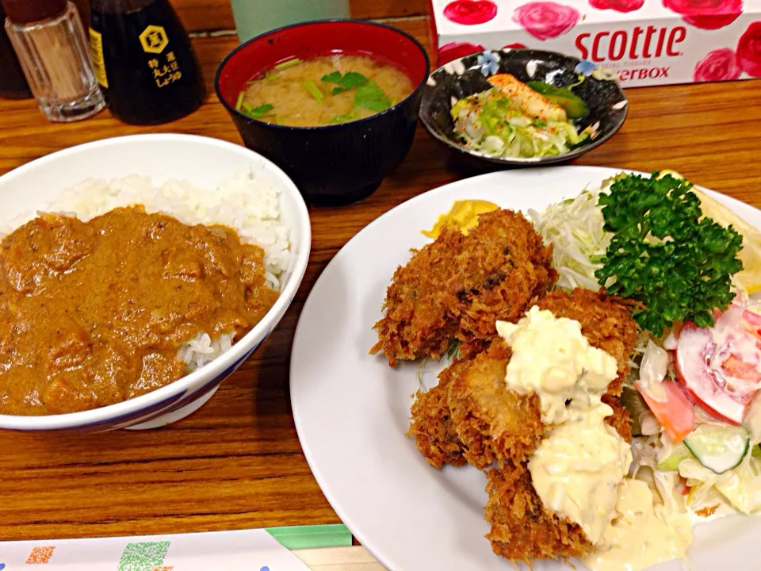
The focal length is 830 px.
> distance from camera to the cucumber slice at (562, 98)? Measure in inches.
19.4
